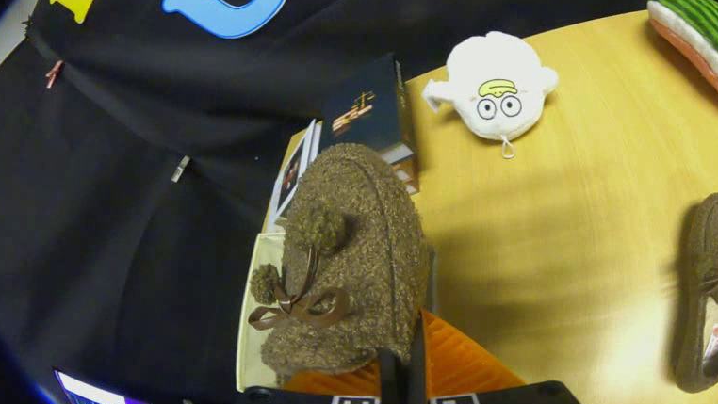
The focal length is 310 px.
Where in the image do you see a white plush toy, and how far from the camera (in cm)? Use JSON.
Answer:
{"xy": [496, 88], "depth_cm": 35.8}

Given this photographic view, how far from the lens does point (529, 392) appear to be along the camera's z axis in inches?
2.38

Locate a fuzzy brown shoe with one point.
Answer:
(350,262)

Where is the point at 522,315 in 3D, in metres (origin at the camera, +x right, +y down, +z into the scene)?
(0.182, 0.155, 0.298)

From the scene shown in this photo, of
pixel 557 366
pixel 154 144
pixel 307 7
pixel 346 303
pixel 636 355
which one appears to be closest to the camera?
pixel 346 303

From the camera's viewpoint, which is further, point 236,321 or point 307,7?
point 236,321

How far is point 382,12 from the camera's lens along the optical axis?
0.595m

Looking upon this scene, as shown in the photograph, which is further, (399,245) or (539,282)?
(539,282)

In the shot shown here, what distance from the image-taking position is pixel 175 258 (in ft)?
3.069

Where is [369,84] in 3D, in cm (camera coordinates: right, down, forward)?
(1.4, -24.9, 53.4)

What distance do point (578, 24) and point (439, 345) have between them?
68.8 cm

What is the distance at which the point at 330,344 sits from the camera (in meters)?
0.106

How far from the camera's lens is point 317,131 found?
0.595m

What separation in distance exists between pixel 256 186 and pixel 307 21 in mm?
733

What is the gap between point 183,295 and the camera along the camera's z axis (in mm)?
905

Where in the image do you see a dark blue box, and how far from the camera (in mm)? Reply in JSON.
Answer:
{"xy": [368, 111], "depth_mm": 484}

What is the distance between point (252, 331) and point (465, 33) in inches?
31.55

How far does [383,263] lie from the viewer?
12.4 centimetres

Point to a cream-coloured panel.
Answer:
(251, 309)

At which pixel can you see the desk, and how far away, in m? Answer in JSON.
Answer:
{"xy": [576, 215], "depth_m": 0.303}

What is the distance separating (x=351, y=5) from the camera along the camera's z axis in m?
0.587

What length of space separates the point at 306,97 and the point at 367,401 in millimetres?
909
